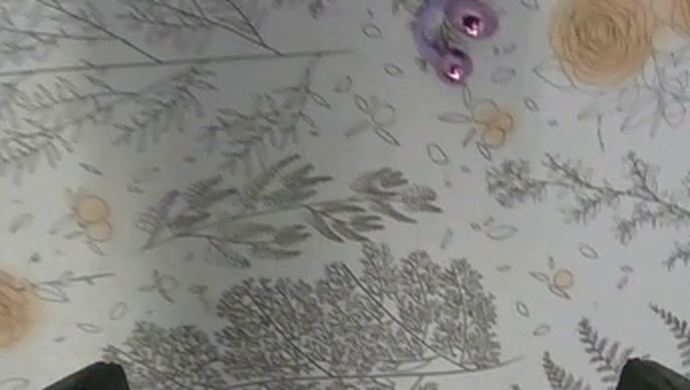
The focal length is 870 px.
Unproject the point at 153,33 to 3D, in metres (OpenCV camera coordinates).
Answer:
(-0.063, -0.053, 0.296)

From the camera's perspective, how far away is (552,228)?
0.326m

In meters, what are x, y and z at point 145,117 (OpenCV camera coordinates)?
(-0.067, -0.026, 0.301)

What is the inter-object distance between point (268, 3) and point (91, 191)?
88mm

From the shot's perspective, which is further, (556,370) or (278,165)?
(556,370)

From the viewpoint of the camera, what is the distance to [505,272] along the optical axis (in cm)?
32.7

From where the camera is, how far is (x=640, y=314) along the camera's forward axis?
0.337 m

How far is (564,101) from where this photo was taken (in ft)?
1.043

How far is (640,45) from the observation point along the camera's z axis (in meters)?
0.317

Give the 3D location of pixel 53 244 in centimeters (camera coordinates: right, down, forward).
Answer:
(-10.1, 1.7, 30.4)

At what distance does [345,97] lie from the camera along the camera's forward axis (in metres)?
0.308

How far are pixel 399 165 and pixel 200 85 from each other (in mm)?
75

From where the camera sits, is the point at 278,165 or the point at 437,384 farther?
the point at 437,384

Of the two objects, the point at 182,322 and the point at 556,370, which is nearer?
the point at 182,322

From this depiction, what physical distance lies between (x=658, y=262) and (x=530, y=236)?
55 millimetres

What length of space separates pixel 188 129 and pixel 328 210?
2.22 inches

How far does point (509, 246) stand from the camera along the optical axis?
0.325 meters

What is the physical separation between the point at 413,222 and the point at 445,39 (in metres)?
0.066

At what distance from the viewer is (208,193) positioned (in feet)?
1.010

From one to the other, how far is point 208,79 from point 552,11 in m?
0.123

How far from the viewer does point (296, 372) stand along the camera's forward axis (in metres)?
0.323
